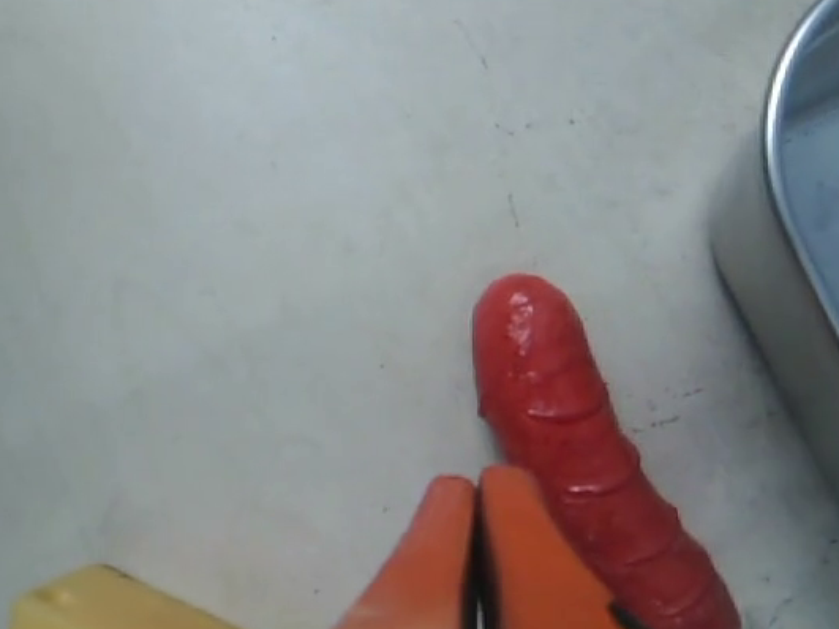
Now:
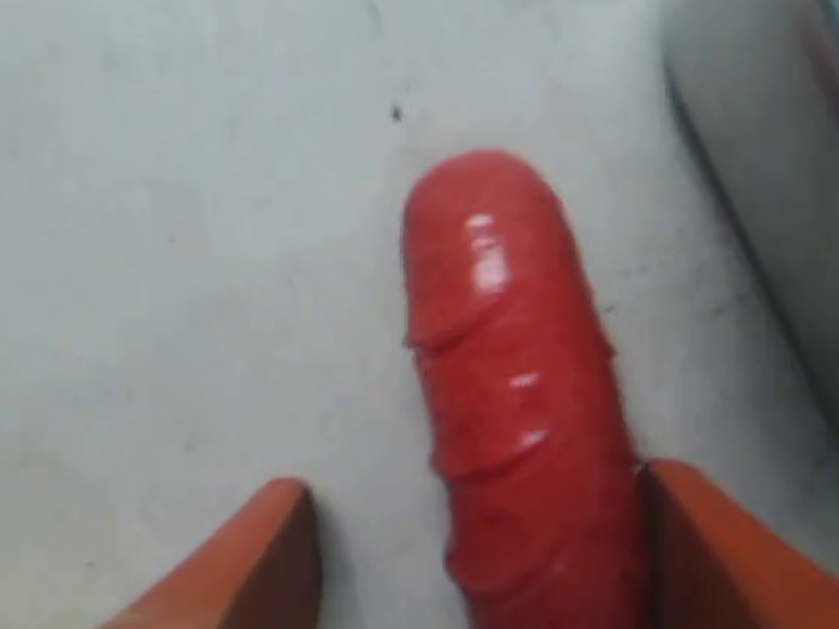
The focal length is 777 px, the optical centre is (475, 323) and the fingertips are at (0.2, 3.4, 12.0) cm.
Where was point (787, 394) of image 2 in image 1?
[806, 487]
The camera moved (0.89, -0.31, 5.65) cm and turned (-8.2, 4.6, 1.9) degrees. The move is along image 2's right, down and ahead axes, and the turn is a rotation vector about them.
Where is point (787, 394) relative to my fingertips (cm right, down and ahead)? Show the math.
Match in image 1: (806, 487)
Lens distortion: small
Without the rotation = (806, 487) rotated by (8.2, -4.6, -1.9) degrees = (732, 361)
Parallax in x = 732 - 787 = -55 px
Pixels from centre = 732 - 475 = 257 px
Depth = (focal length · move right - pixels from centre · move ahead) / parallax = (777 · 0.89 - 257 · 5.65) / (-55) = (691.53 - 1452.05) / (-55) = -760.52 / (-55) = 13.8 cm
Right of the camera = (x - centre x) · depth / focal length = (787 - 475) · 13.8 / 777 = 5.5 cm
Down from the camera = (y - centre y) · depth / focal length = (394 - 323) · 13.8 / 777 = 1.3 cm
Offset = (right, down, depth) - fingertips = (5.5, 1.3, 13.8) - (0.2, 3.4, 12.0) = (5.3, -2.1, 1.8) cm
Between the fingers? no
